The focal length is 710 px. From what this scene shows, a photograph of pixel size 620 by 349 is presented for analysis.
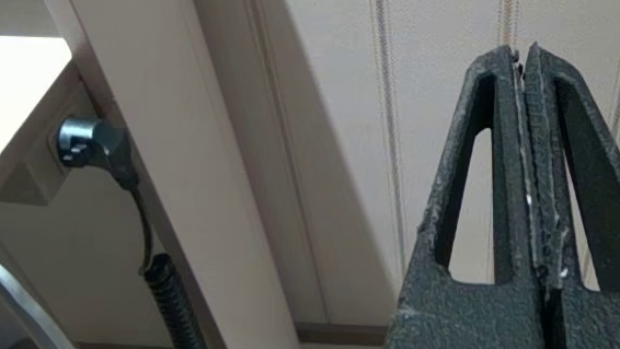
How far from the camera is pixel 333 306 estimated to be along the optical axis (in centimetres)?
104.8

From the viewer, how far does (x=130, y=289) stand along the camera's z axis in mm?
1068

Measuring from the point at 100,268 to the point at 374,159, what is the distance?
0.45m

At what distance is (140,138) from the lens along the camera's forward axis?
55.9 centimetres

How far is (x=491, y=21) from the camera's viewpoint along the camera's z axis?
2.009 feet

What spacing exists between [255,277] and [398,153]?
22.8 centimetres

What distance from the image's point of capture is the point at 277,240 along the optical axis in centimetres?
95.8

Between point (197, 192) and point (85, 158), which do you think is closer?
point (85, 158)

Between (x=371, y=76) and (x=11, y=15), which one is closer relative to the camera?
(x=11, y=15)

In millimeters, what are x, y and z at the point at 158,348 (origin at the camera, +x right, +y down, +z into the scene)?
(-222, 262, 1183)

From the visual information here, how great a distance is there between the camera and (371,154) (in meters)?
0.79

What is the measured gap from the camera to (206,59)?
26.80 inches

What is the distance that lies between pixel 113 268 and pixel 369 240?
0.36m

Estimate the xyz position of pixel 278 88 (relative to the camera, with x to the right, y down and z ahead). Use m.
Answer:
(-0.030, -0.091, 0.748)

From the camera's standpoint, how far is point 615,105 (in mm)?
641

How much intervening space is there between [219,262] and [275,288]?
0.22m

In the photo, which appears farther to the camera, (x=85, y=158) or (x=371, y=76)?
(x=371, y=76)

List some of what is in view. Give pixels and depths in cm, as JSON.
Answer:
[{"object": "wall plug", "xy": [87, 142], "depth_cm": 49.7}]
